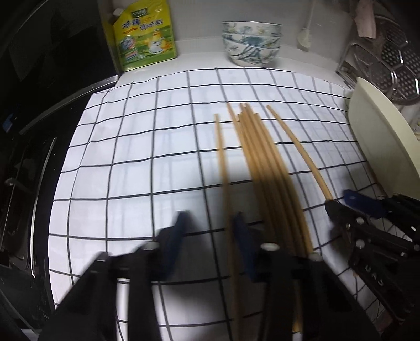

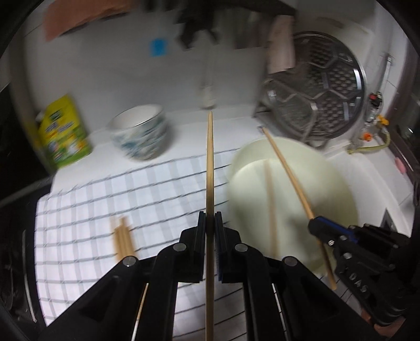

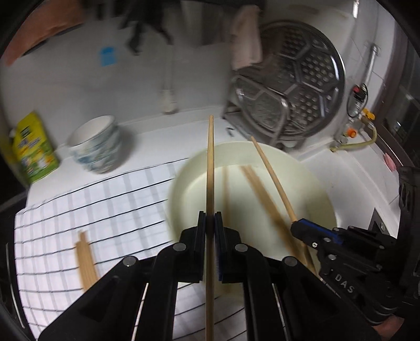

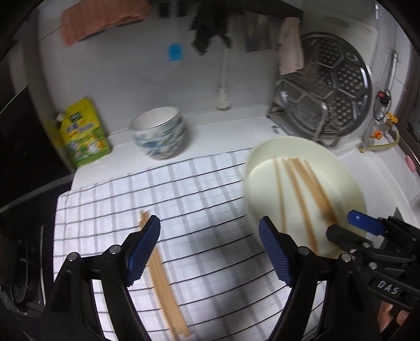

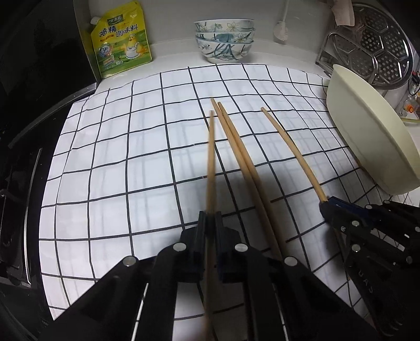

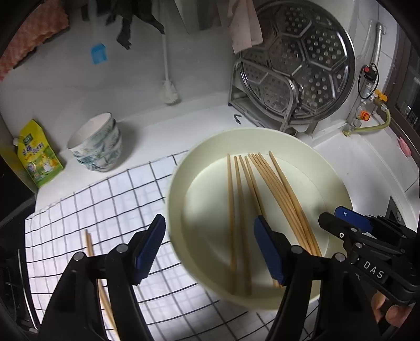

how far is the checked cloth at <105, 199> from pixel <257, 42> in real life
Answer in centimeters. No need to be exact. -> around 46 centimeters
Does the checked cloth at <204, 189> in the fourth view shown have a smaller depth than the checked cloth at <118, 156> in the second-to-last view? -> no
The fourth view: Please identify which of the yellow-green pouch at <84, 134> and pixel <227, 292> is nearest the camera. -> pixel <227, 292>
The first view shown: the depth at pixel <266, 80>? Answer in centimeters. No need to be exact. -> around 22 centimeters
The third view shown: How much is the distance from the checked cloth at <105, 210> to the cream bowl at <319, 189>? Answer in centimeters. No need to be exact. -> around 42 centimeters
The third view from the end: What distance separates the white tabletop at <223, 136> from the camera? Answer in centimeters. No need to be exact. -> around 45 centimeters
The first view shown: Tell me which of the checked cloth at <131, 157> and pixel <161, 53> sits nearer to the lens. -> the checked cloth at <131, 157>
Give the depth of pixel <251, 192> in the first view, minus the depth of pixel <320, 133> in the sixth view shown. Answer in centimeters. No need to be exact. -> -22 centimeters
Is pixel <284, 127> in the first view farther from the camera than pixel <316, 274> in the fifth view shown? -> yes
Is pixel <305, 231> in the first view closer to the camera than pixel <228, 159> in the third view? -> yes
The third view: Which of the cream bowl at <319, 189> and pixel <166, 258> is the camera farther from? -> the cream bowl at <319, 189>
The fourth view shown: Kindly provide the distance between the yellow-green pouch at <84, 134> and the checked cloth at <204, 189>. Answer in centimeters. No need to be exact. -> around 36 centimeters
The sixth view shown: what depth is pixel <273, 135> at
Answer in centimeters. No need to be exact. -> around 28 centimeters
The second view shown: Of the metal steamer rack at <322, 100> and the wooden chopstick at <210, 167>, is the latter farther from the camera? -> no
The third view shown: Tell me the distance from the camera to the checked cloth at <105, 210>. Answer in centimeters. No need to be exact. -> around 25 centimeters
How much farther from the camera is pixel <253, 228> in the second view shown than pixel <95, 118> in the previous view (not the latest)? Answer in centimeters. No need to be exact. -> 7 centimeters
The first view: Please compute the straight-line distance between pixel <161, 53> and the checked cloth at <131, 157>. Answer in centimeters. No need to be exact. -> around 27 centimeters
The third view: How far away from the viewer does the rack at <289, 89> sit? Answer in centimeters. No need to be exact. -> around 29 centimeters
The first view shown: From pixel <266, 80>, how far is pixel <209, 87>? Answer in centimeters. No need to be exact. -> around 10 centimeters
